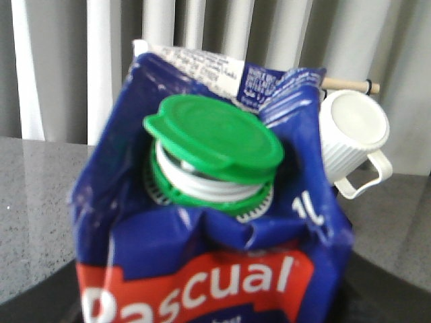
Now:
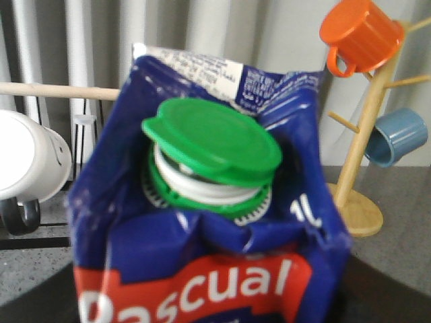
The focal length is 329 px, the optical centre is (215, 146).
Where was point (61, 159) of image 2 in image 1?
hidden
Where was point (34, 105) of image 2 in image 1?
hidden
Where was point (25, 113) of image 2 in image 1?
hidden
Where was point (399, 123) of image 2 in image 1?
out of view
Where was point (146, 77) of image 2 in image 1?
moved
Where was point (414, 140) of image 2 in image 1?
out of view
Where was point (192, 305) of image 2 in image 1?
moved
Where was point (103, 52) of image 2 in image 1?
[250, 49]
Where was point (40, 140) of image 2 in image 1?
hidden
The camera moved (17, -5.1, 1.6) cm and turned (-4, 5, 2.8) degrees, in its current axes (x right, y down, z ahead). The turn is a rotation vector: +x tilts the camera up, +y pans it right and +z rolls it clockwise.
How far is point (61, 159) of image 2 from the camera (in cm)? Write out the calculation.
Match in image 1: hidden, so can't triangulate
Depth by eye ~ 35.0 cm
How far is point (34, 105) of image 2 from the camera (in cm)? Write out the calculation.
Match in image 1: hidden, so can't triangulate
Depth by eye ~ 48.6 cm
